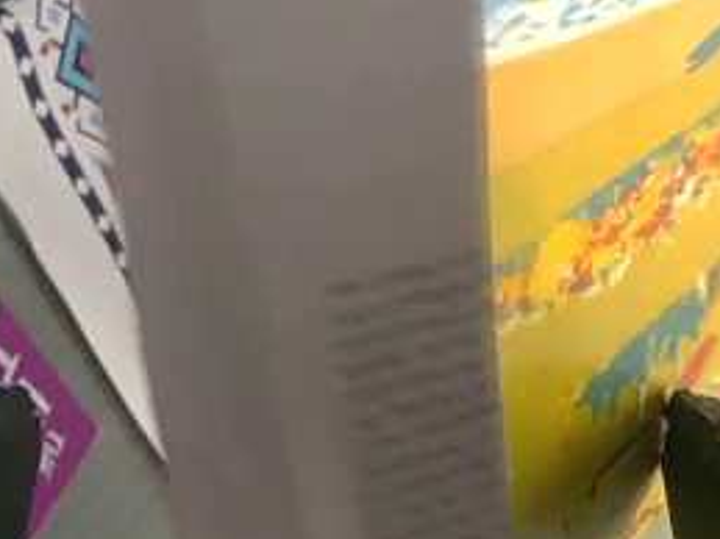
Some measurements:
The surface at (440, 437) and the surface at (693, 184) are 0.056 m apart.
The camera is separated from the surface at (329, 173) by 0.092 m.
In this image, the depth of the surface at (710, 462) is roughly 0.126 m.
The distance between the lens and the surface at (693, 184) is 0.139 m.
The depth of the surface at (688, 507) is 0.134 m.
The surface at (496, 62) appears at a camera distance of 0.097 m.
